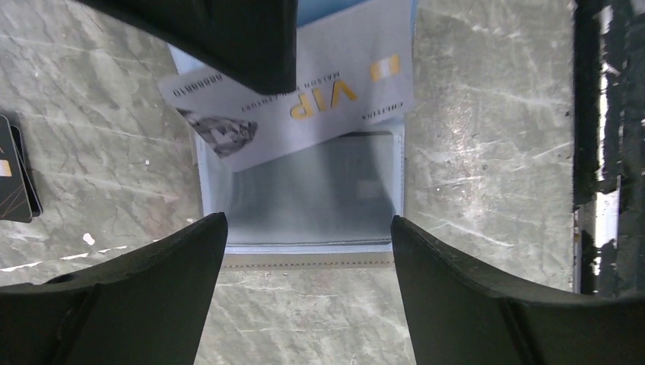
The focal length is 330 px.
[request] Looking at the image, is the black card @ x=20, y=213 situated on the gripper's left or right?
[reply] Left.
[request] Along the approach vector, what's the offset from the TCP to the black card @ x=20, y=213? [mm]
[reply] 14 mm.
